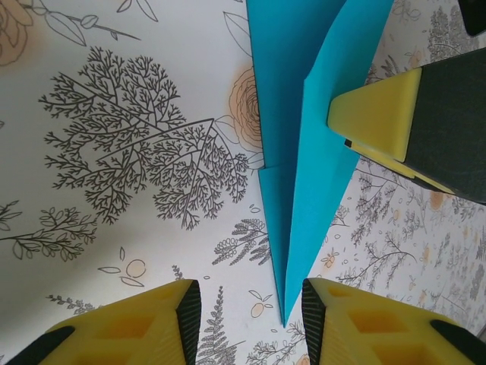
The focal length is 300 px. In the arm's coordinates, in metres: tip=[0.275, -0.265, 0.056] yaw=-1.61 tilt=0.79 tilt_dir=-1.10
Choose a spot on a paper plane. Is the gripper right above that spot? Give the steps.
Paper plane: at (304, 152)
Where the gripper would land: (185, 257)
Offset right in the image: about 0.050 m
Offset up in the image: about 0.043 m
Image right, in the arm's axes = (cos(yaw), sin(yaw)) = (cos(-1.61), sin(-1.61)) = (-0.039, -0.999)
Image up, in the arm's axes = (-sin(yaw), cos(yaw)) = (0.999, -0.039)
Move = offset right * image right + offset up * image up = 0.050 * (-0.039, -0.999) + 0.043 * (0.999, -0.039) = (0.041, -0.052) m
Target = tip + move = (0.275, -0.265) + (0.041, -0.052) = (0.316, -0.317) m
Length of the move = sqrt(0.041^2 + (-0.052)^2) = 0.066 m
Lined up (within 0.02 m)? 0.066 >= 0.02, so no
